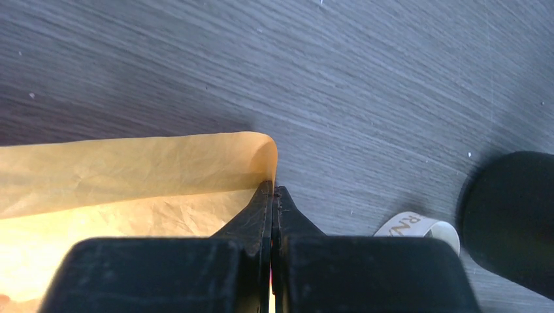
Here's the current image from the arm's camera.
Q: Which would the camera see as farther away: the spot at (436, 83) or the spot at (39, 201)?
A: The spot at (436, 83), I'd say.
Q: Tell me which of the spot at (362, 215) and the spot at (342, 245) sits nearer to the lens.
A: The spot at (342, 245) is closest.
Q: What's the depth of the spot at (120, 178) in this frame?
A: The spot at (120, 178) sits about 0.124 m away.
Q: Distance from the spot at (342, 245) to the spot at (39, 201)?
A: 0.134 m or so.
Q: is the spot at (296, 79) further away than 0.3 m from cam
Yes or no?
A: no
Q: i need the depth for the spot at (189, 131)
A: Roughly 0.133 m.
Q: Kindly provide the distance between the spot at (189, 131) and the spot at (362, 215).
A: Approximately 0.118 m.
